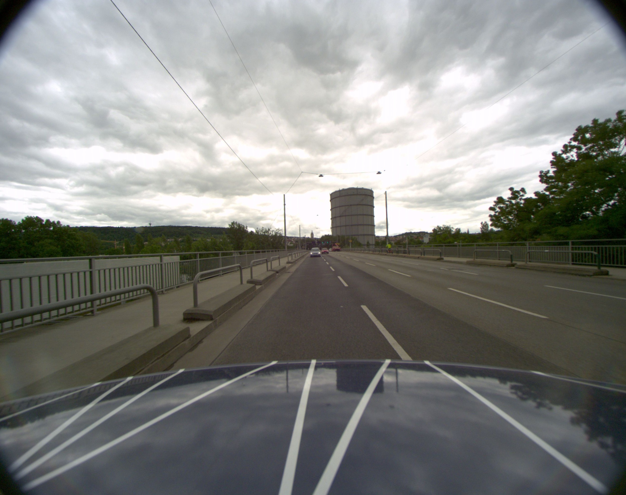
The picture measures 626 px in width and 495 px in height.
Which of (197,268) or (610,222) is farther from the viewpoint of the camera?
(610,222)

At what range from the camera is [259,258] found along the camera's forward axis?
19820mm

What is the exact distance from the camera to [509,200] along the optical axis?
1737cm

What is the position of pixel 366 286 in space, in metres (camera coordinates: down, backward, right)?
(1.52, -9.09, 2.16)

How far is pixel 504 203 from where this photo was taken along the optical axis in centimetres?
1706

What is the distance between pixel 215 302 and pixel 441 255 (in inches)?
962

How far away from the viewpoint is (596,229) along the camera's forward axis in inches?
468

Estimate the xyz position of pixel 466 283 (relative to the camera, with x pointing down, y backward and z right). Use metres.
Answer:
(1.36, -8.81, 6.11)

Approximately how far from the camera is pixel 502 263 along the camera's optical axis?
594 inches

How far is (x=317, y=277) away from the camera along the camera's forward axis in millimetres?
12204

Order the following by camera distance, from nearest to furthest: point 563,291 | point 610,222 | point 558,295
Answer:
1. point 558,295
2. point 563,291
3. point 610,222

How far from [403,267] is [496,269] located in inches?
201

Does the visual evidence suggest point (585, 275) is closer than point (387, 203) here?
Yes

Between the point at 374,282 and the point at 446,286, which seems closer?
the point at 446,286

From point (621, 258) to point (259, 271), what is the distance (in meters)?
19.6

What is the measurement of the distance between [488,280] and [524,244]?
36.8 ft

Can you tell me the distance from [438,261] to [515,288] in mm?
12021

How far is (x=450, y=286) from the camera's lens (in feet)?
27.7

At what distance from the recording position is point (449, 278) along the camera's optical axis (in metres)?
10.3

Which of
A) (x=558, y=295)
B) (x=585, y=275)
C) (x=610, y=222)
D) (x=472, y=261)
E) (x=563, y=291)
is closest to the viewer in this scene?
(x=558, y=295)

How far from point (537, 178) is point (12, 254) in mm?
64044

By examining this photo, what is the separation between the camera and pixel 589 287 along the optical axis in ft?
24.7

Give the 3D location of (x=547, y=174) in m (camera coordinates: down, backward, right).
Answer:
(-5.28, -15.34, 16.30)
